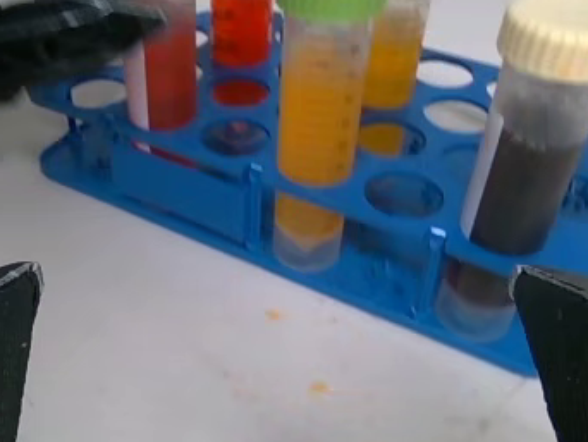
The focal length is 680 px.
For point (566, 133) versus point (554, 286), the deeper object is point (566, 133).
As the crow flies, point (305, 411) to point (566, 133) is 0.122 meters.
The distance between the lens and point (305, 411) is 0.234 meters.
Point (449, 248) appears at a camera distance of 0.243 meters.
